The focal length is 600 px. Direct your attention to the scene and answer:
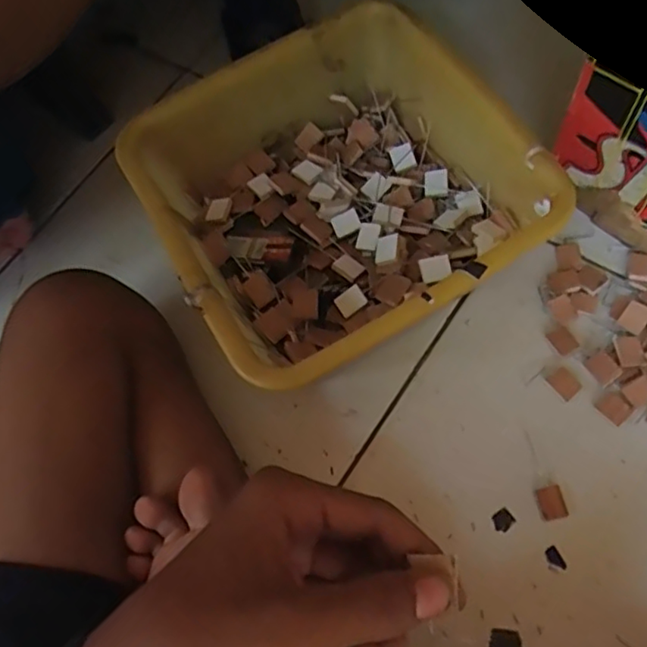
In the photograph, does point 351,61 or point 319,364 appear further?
point 351,61

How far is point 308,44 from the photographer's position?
50.5 centimetres

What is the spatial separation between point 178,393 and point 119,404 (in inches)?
1.58

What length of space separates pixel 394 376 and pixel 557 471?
14.7 cm

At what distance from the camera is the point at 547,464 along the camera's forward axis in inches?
17.94

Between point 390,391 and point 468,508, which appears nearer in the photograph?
point 468,508

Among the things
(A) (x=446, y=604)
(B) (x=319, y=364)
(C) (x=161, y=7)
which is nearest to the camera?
(A) (x=446, y=604)

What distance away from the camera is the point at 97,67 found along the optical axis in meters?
0.684

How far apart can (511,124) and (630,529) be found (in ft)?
1.019

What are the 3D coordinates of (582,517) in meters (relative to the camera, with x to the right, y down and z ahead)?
(0.193, 0.145, 0.439)

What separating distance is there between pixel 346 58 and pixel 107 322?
12.00 inches

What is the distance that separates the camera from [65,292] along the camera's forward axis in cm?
43.2

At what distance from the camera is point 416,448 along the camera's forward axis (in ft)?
1.559

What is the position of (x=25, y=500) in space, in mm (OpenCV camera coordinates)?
(-195, 116, 390)

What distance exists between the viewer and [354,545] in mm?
270

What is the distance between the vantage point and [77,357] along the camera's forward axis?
1.367 ft

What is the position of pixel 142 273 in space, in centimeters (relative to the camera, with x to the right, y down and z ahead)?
(-17.6, -4.9, 58.5)

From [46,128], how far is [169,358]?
24.2 cm

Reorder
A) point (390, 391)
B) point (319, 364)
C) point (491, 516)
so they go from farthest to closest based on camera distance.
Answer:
point (390, 391)
point (491, 516)
point (319, 364)

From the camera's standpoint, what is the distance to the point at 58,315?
42.6 centimetres

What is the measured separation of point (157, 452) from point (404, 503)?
0.191 metres

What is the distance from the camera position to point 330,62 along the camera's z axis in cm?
51.8

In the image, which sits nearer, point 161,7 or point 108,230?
point 108,230
